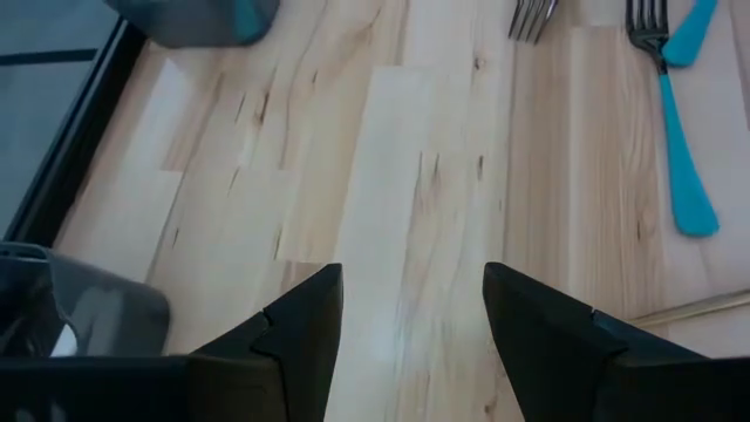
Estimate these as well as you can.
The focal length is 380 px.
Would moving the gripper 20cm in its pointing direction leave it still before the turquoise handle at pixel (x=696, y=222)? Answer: no
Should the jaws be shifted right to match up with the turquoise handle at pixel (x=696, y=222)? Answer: yes
